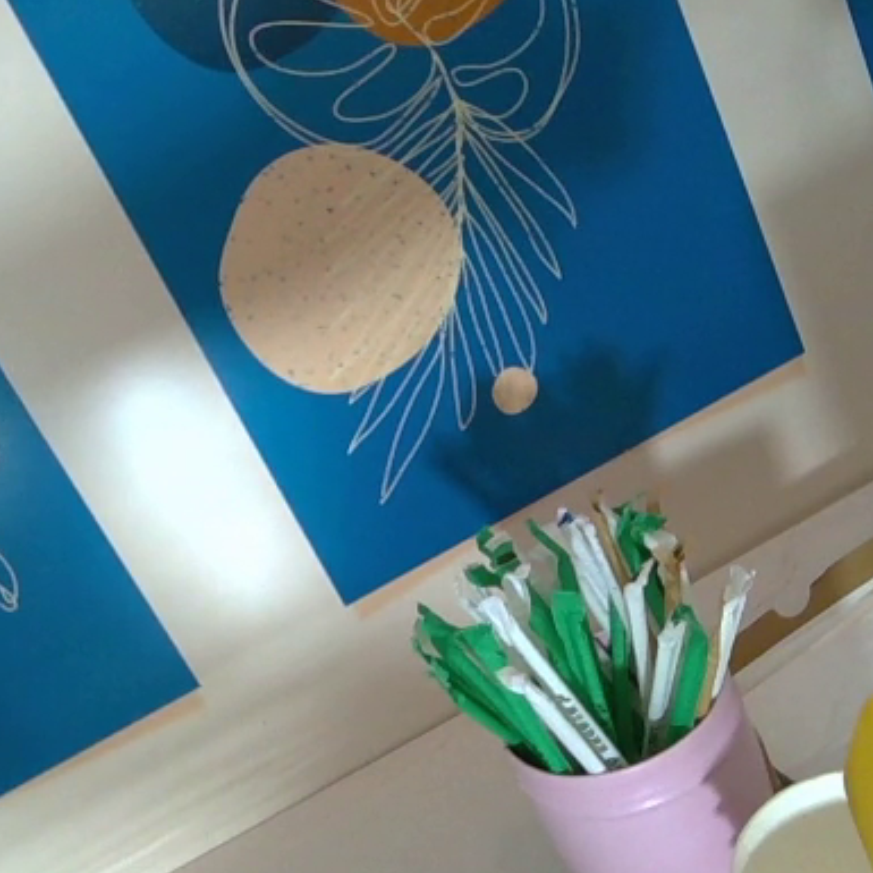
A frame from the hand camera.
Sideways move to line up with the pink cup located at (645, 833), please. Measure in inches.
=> 4.1 in to the right
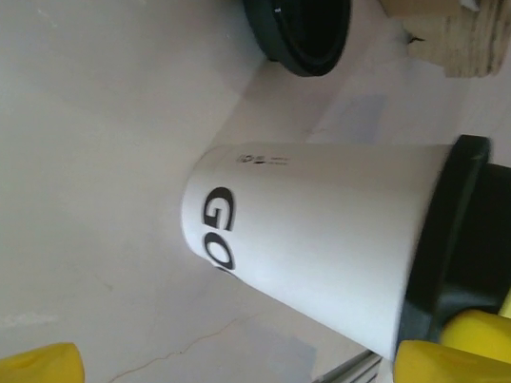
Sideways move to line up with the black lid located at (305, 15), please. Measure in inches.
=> 1.5 in to the right
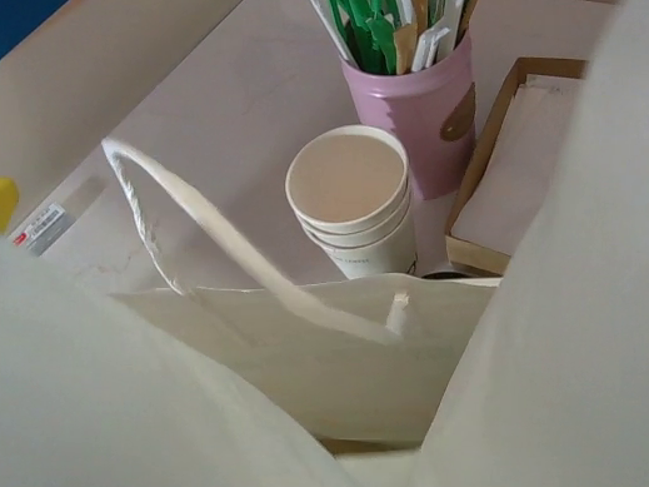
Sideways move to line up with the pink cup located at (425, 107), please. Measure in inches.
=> 2.5 in to the right
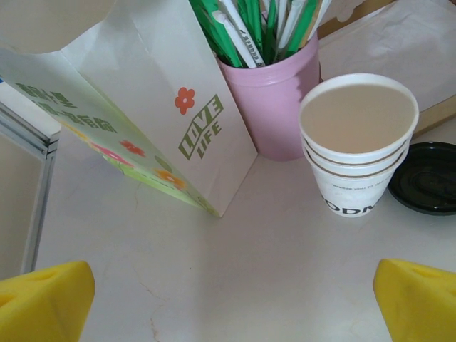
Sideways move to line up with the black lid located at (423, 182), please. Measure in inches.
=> 8.4 in to the right
